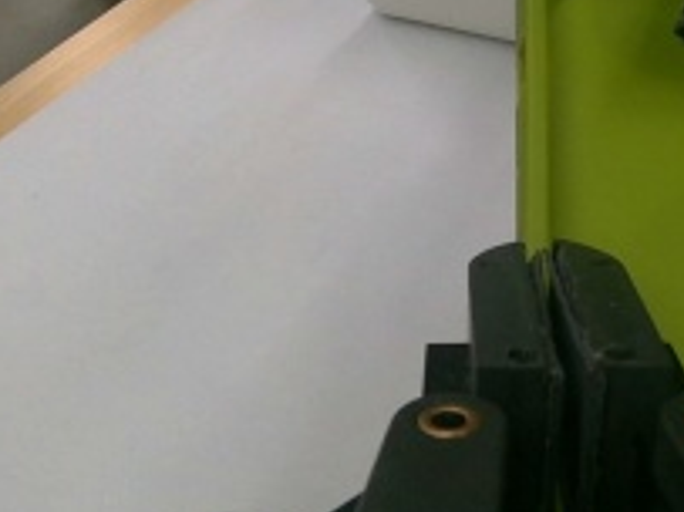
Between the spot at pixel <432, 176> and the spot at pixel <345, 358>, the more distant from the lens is the spot at pixel <432, 176>.
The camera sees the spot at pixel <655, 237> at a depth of four inches.
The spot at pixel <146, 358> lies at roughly eleven inches from the camera.
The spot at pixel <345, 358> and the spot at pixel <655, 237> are six inches apart.
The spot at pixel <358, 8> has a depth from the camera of sixteen inches.
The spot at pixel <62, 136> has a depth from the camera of sixteen inches.
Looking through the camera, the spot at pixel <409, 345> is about ten inches away.
